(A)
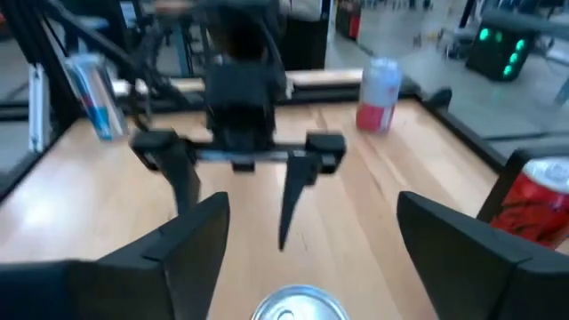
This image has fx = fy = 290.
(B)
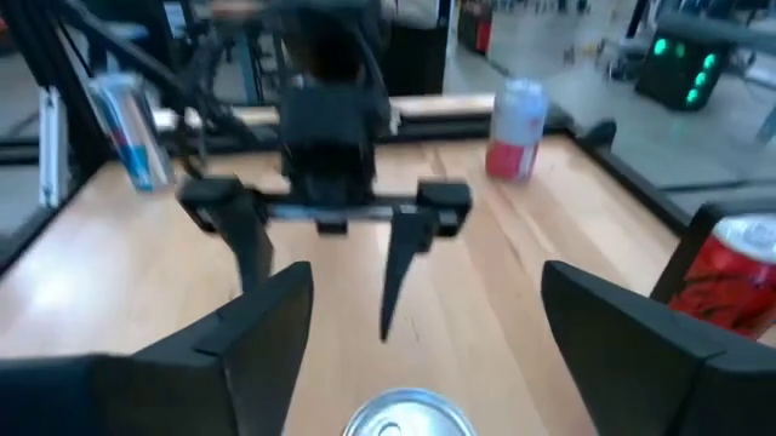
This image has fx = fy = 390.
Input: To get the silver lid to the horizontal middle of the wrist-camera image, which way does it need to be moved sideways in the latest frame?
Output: left
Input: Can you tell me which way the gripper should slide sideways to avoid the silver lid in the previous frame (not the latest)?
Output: left
